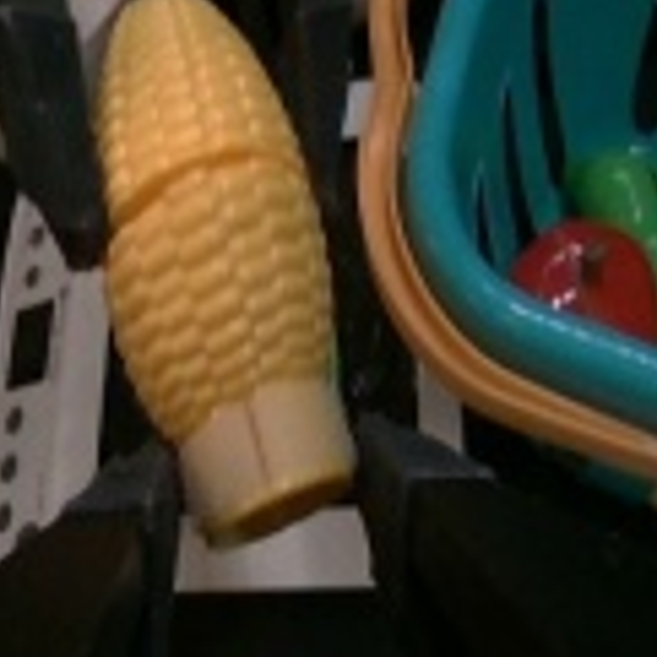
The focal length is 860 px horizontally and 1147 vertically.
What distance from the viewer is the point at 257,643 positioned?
28.4 centimetres

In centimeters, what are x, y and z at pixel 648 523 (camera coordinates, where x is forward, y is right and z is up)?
(28.5, 10.2, -4.7)

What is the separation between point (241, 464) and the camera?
0.127m

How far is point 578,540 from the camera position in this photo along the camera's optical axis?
0.099m

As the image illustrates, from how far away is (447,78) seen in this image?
0.690 ft

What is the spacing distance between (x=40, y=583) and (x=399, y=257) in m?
0.123

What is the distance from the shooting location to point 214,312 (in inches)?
5.08

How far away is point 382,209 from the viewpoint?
0.204m

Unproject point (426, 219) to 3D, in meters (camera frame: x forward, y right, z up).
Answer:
(0.196, 0.022, 0.018)

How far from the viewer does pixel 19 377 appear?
0.312 metres

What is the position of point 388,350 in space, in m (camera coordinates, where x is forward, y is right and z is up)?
(0.285, 0.019, -0.005)

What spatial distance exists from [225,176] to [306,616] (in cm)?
17.9

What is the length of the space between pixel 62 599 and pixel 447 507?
0.156 feet

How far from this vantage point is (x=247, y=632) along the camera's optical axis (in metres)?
0.286

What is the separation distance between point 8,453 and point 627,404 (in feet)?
0.704

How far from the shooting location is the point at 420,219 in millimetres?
197
